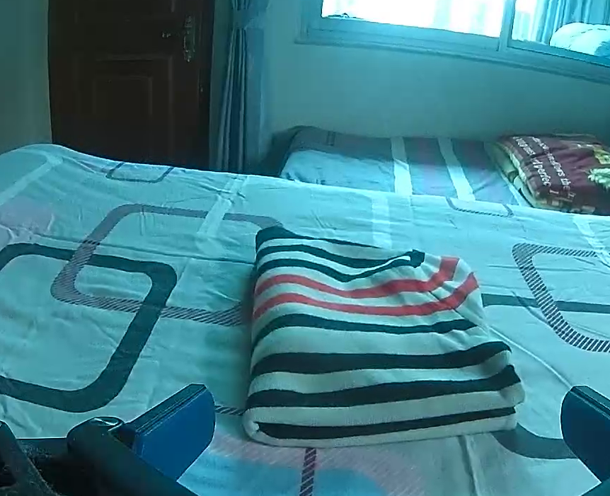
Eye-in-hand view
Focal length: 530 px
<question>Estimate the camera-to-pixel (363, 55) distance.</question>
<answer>Roughly 205 cm.</answer>
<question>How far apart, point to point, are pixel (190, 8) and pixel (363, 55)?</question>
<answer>Roughly 76 cm.</answer>
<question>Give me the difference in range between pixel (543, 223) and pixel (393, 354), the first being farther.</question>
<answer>Roughly 32 cm.</answer>
